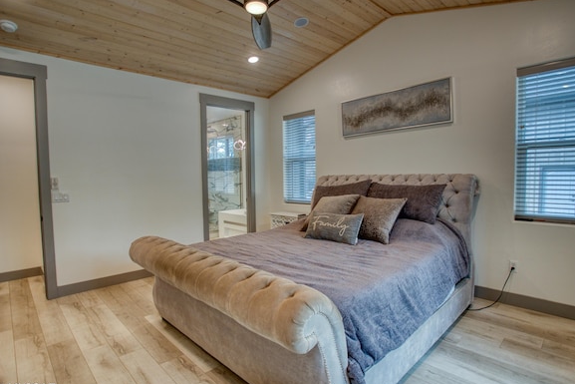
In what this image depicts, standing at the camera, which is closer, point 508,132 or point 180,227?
point 508,132

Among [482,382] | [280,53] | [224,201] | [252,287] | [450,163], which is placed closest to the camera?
[252,287]

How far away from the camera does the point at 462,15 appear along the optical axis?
3127mm

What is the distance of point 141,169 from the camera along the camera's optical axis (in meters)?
3.92

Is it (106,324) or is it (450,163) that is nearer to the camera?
(106,324)

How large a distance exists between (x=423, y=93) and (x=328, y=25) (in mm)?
1309

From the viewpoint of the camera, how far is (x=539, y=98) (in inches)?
109

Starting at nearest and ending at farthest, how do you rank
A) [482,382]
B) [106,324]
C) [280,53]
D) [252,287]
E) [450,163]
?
[252,287] → [482,382] → [106,324] → [450,163] → [280,53]

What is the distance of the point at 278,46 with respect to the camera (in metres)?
3.84

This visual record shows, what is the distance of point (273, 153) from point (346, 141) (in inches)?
58.2

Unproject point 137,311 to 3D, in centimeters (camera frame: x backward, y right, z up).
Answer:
(-298, -143, -114)

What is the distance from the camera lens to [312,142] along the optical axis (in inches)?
183

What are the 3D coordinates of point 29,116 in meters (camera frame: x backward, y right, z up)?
(-4.05, -3.31, 0.97)

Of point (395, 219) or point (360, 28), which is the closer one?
point (395, 219)

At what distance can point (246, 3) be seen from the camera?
6.57ft

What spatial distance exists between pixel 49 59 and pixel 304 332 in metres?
3.71

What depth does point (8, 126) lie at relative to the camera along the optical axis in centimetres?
391

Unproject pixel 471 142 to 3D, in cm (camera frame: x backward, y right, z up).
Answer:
(-310, 181, 49)

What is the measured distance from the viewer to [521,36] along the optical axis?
2.80m

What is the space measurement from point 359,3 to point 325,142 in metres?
1.70

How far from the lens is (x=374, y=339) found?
1.56 metres

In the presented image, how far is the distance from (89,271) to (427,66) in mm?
4370

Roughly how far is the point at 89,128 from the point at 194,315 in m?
2.58
